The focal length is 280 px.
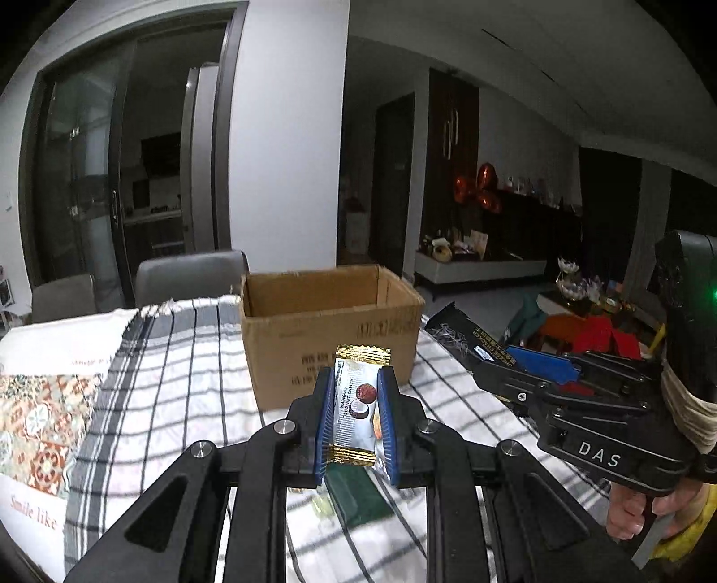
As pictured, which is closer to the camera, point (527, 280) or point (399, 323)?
point (399, 323)

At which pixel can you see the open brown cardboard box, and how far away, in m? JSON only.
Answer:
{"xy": [330, 328], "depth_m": 0.321}

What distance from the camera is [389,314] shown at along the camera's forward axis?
339 mm

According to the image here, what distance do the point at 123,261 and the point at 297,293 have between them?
58.87 inches

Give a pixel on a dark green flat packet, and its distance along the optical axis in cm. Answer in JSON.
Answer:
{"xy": [354, 498], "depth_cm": 23.7}

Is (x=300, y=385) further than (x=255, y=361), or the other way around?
(x=300, y=385)

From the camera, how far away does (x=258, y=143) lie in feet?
3.806

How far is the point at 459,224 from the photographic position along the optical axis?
2649 millimetres

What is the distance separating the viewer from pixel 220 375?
0.414 metres

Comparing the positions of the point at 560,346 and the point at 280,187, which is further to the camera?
the point at 280,187

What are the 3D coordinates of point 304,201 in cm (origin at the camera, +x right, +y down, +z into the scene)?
(-27.2, -55.2, 138.6)

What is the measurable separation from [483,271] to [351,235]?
6.027 feet

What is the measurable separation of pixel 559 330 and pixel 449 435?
0.654m

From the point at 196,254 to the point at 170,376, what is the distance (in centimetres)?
44.7

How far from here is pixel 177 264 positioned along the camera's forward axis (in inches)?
26.67

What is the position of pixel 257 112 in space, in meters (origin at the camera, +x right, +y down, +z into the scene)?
(-0.493, -0.970, 1.077)

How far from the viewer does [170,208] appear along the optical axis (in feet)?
8.934

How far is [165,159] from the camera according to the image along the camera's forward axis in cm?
252.4

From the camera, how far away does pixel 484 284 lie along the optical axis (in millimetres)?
2829
